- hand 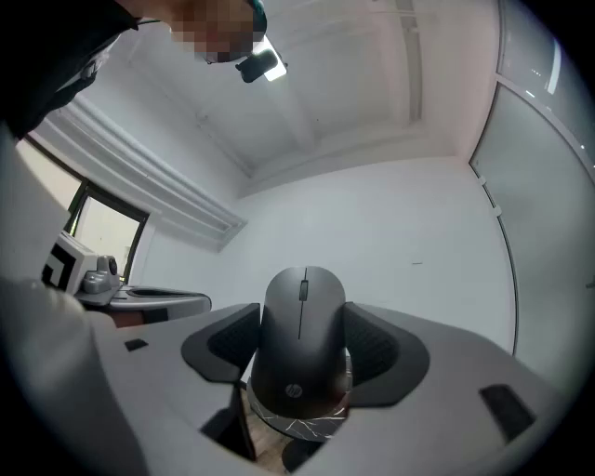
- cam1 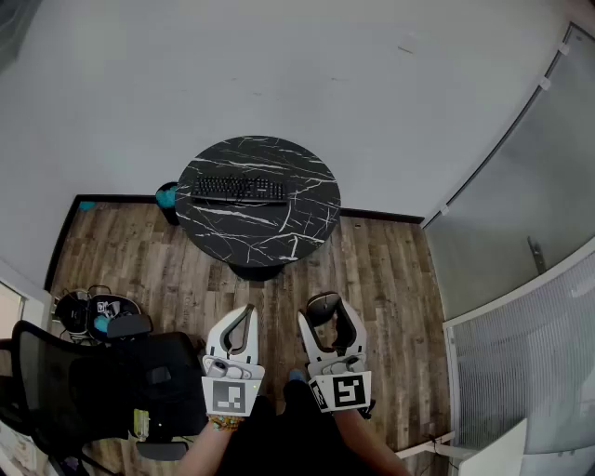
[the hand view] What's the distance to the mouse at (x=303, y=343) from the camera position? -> 2.9 inches
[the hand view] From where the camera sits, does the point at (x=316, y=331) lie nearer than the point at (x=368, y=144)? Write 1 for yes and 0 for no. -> 1
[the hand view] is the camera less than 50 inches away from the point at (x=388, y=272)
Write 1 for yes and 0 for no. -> 1
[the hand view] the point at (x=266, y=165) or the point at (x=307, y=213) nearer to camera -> The point at (x=307, y=213)
